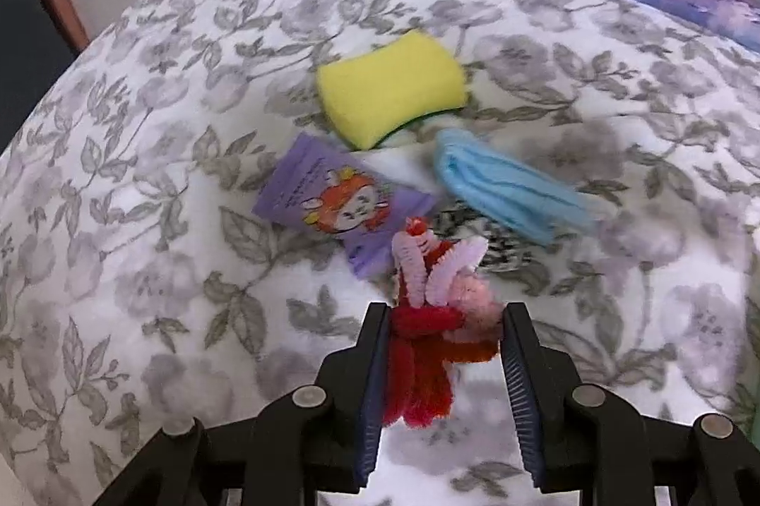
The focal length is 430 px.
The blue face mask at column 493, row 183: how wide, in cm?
Probably around 3cm.

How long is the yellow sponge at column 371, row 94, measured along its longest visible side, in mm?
Roughly 99mm.

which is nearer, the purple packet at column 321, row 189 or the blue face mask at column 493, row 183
The nearer one is the blue face mask.

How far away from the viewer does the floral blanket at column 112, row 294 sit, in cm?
I'd estimate 24cm.

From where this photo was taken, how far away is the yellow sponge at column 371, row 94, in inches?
About 11in from the camera.

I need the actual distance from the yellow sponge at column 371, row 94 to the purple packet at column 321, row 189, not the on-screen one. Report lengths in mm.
My estimate is 77mm.

